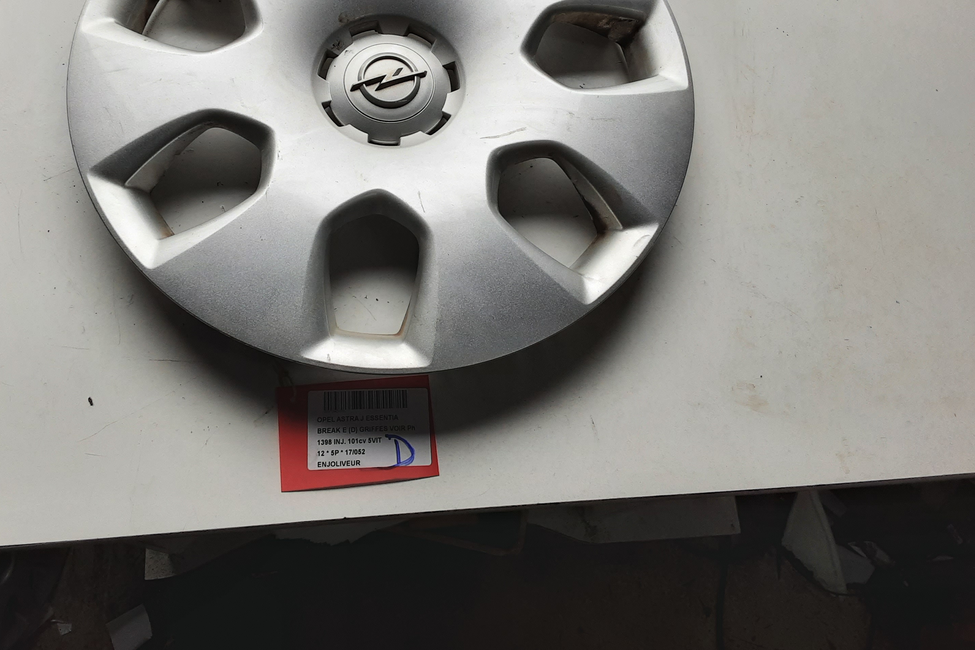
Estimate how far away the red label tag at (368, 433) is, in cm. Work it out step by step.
Edge pixels: (278, 440), (433, 425)
Physical span ≈ 10.0 cm
Apparent span = sqrt((433 - 278)^2 + (440 - 425)^2) = 156 px
Focal length ≈ 860 px
Distance from the camera = focal length * physical span / apparent span = 860 * 10.0 / 156 = 55.1 cm
